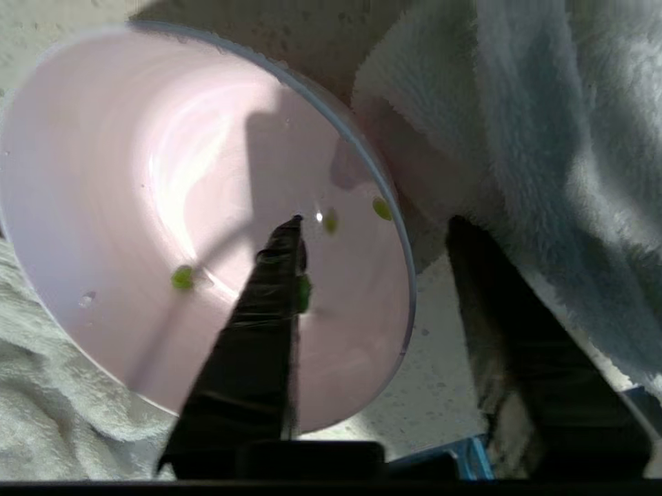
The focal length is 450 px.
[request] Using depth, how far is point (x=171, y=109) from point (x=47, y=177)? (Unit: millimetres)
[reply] 46 millimetres
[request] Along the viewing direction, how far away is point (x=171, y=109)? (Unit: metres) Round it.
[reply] 0.16 metres
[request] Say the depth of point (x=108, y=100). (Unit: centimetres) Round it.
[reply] 14 centimetres
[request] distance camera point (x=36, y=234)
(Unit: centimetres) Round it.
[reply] 15 centimetres
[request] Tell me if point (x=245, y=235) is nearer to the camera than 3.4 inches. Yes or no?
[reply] No
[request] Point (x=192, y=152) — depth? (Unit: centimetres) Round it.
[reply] 17 centimetres
